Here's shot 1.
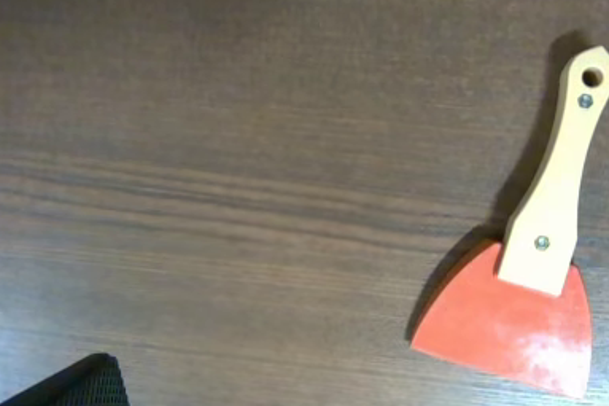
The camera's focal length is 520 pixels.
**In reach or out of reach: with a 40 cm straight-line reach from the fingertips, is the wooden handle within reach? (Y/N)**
Y.

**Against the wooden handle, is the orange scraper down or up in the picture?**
Down.

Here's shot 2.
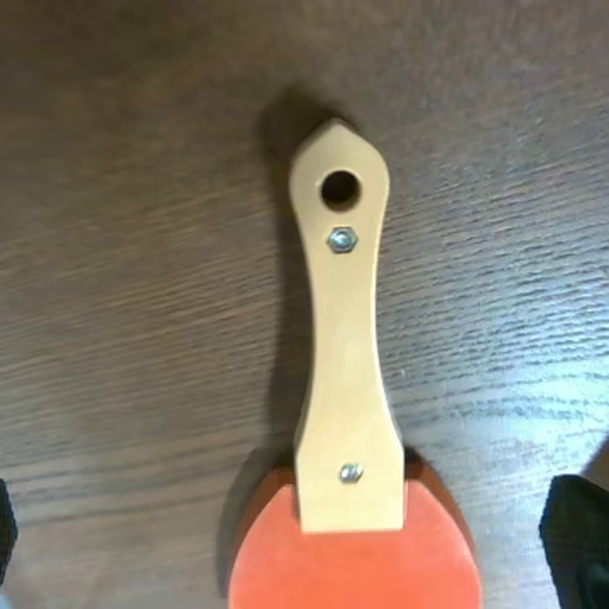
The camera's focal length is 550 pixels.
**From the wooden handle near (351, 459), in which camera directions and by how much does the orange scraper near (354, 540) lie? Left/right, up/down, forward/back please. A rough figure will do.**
Right 0 cm / down 3 cm / forward 2 cm.

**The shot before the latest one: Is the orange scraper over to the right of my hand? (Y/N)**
Y.

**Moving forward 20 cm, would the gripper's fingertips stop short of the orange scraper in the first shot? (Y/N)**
N.

